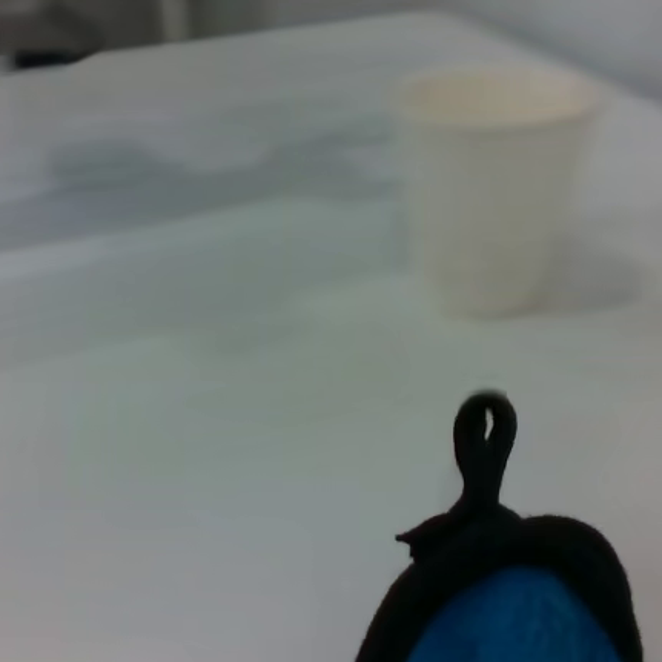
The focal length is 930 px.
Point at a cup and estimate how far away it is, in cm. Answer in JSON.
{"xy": [495, 139], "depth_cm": 30.8}
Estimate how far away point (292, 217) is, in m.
0.448
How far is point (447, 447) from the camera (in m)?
0.298
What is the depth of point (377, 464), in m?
0.293
